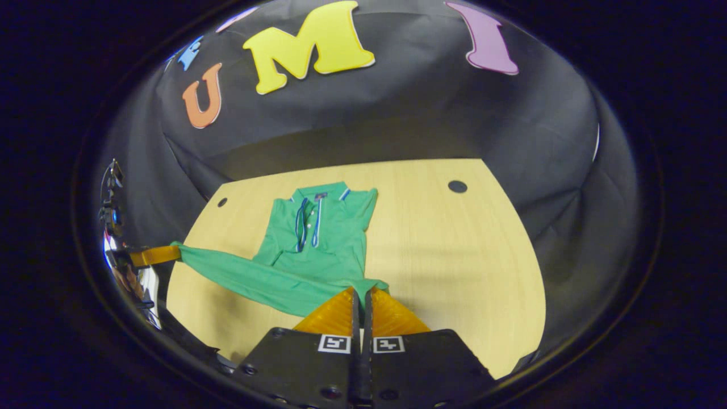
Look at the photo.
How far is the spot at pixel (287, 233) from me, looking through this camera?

The depth is 0.410 m.

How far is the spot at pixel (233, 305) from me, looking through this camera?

The depth is 0.279 m.

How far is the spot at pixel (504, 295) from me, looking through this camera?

The depth is 0.227 m.

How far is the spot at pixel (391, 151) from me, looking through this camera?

The depth is 0.530 m.

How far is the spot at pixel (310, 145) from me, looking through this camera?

The depth is 0.512 m.

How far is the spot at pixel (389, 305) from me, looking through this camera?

The depth is 0.106 m.

